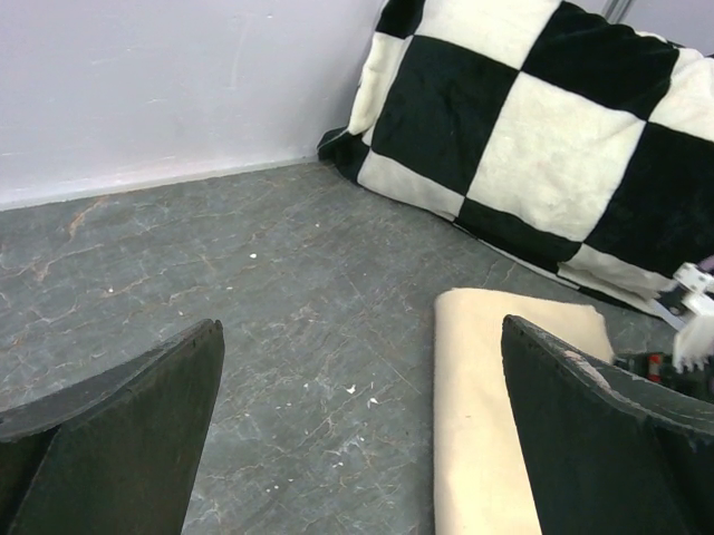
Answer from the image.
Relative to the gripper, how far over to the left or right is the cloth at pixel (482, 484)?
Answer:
right: 10 centimetres
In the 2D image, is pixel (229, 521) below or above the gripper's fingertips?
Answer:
below
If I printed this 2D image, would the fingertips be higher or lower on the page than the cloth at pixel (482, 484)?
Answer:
higher
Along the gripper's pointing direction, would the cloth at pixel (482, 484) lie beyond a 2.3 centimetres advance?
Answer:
yes
